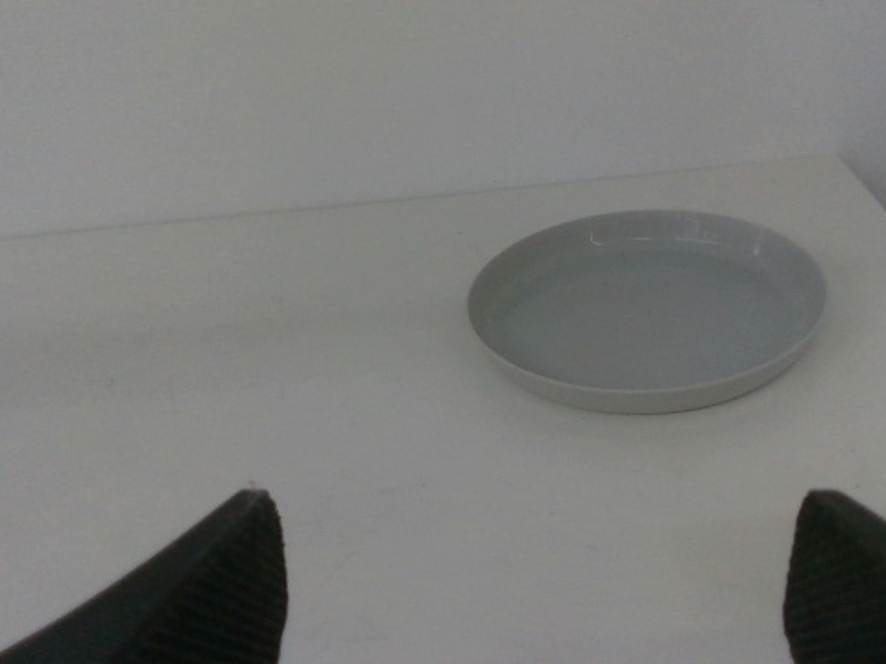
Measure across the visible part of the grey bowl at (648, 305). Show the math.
Actual size ≈ 17.7 cm
Edges: (467, 312), (822, 312)
Apparent size = 822 − 467 = 355 px
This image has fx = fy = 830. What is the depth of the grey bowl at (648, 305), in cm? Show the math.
Depth = focal length × actual size / apparent size = 830 × 17.7 / 355 = 41.4 cm
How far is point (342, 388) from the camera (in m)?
0.429
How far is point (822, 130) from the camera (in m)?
0.595
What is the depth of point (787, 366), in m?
0.388
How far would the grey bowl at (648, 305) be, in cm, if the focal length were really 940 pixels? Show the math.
Depth = focal length × actual size / apparent size = 940 × 17.7 / 355 = 46.9 cm
